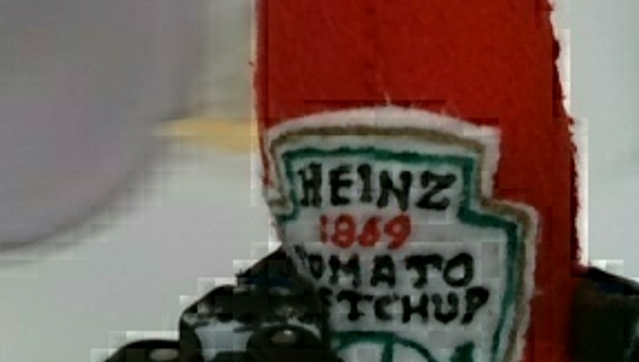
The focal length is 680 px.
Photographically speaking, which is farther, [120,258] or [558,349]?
[120,258]

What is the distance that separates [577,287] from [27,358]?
0.316 meters

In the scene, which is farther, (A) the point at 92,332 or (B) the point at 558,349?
(A) the point at 92,332

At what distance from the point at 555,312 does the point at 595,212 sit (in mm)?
246

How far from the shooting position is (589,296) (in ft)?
0.463

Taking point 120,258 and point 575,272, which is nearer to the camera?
point 575,272

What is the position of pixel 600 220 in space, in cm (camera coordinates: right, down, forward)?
(15.0, 2.1, 37.7)

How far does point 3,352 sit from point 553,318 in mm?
316

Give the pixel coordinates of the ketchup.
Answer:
(411, 109)

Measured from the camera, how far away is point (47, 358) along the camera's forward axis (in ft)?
1.211

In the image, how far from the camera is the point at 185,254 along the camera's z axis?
0.374m

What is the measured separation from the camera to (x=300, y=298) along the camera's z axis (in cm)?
12.7

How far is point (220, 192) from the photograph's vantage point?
377 millimetres

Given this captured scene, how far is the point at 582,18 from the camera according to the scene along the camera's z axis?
1.282ft

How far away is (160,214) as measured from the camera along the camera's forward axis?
0.376m

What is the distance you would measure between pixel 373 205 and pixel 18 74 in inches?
11.92

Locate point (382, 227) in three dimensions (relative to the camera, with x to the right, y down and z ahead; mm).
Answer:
(13, 9, 139)

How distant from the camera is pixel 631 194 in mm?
378
